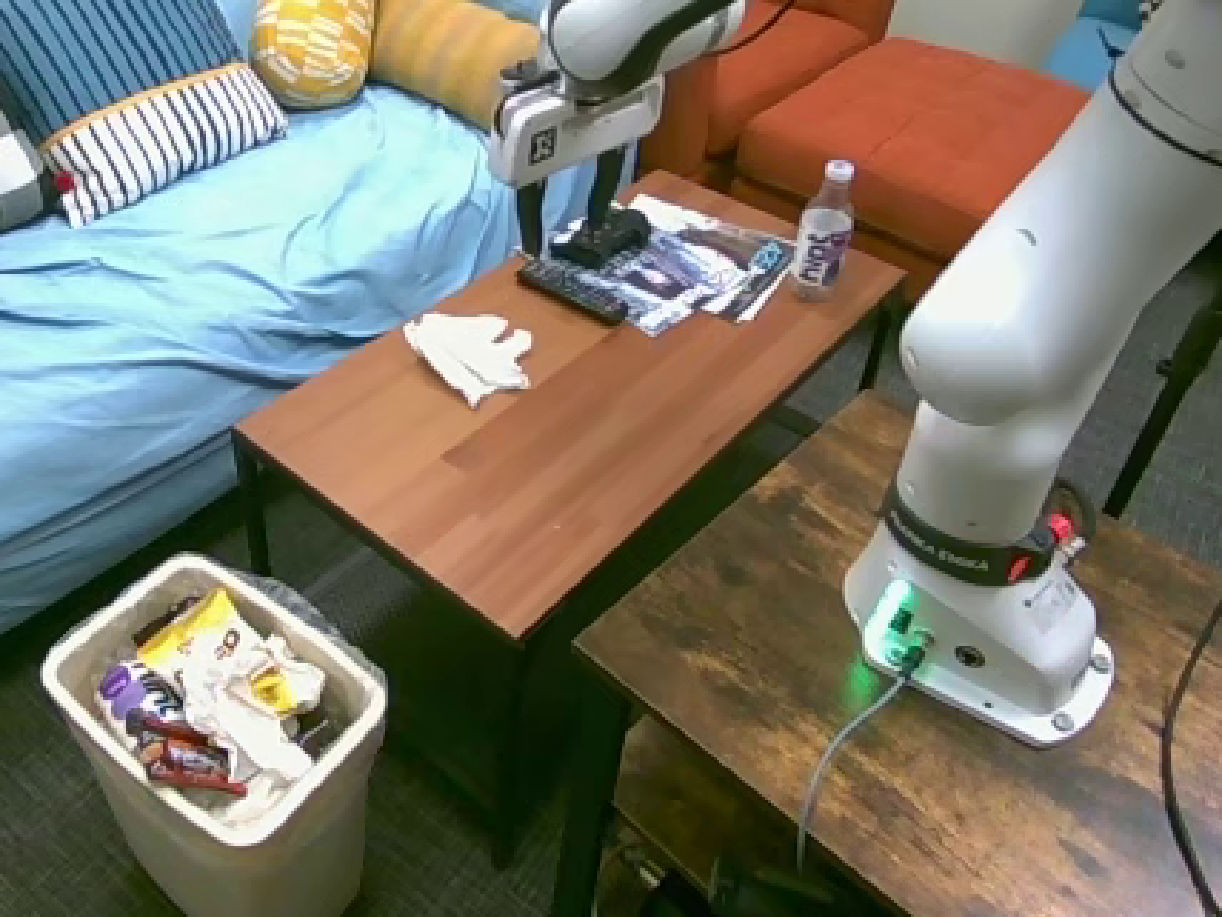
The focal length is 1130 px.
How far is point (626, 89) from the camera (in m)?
0.866
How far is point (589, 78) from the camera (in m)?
0.865
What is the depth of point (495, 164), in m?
1.019
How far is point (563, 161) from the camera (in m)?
1.050
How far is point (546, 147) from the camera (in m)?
1.024
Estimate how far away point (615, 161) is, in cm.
111.5
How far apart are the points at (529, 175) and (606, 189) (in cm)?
13.2
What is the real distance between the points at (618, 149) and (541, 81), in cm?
14.7
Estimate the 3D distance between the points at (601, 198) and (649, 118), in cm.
9.2
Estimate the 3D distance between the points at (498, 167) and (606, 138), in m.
0.125
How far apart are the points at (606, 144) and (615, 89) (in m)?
0.215
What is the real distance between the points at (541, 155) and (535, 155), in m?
0.008
